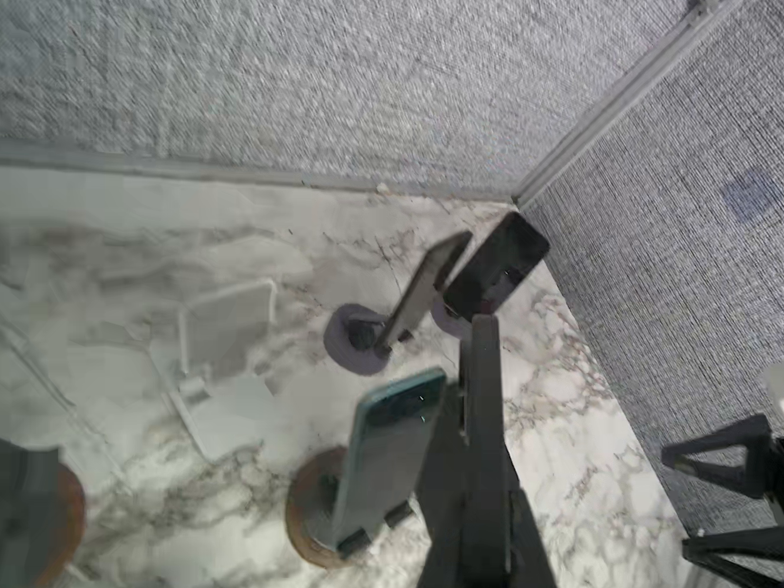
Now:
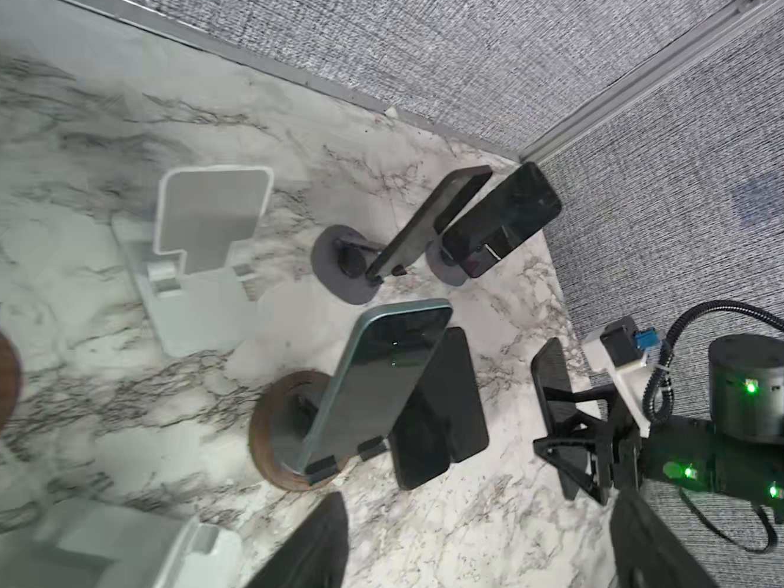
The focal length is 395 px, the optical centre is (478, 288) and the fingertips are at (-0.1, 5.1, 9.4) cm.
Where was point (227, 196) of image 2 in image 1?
[237, 311]
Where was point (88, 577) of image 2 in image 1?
out of view
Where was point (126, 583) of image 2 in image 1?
out of view
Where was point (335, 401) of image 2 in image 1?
[352, 479]
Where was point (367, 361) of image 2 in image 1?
[380, 432]
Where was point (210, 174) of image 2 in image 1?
[219, 299]
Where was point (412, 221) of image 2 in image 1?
[406, 294]
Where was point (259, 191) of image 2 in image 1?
[264, 303]
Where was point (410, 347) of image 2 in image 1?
[418, 410]
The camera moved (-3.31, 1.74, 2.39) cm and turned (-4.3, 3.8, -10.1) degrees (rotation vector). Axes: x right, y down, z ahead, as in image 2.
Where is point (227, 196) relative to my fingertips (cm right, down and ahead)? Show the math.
Match in image 1: (237, 311)
Lens distortion: small, but non-square pixels can throw off triangulation
Depth ≈ 25.5 cm
Right of the camera ≈ -16.3 cm
Down from the camera ≈ -5.6 cm
From the fingertips = (right, down, depth) - fingertips = (-16.3, -5.6, 25.5) - (-0.1, 5.1, 9.4) = (-16.2, -10.7, 16.1) cm
If I closed now, would that point be between the fingertips? no
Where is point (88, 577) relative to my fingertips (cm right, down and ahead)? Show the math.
Match in image 1: out of view, so can't triangulate
Depth ≈ 18.3 cm
Right of the camera ≈ -18.2 cm
Down from the camera ≈ 12.5 cm
From the fingertips = (right, down, depth) - fingertips = (-18.2, 12.5, 18.3) - (-0.1, 5.1, 9.4) = (-18.1, 7.4, 8.9) cm
If I closed now, would that point be between the fingertips? no
